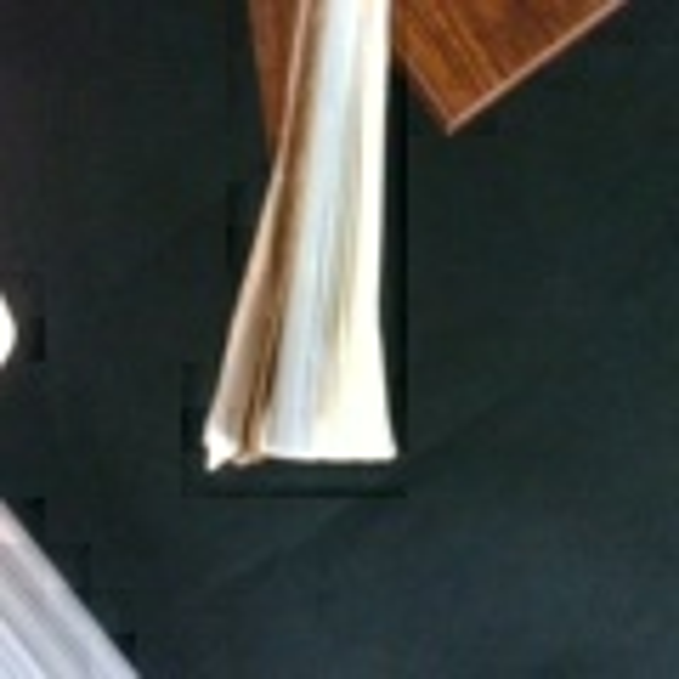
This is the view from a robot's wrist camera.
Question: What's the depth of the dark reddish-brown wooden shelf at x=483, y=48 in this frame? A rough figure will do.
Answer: 28cm.

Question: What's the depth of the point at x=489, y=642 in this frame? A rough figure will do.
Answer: 59cm.

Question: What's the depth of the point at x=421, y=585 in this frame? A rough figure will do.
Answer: 59cm.

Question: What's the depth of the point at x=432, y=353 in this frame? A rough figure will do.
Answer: 56cm.

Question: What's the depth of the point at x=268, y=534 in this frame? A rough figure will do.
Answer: 61cm.

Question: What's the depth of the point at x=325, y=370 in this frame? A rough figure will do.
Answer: 12cm.

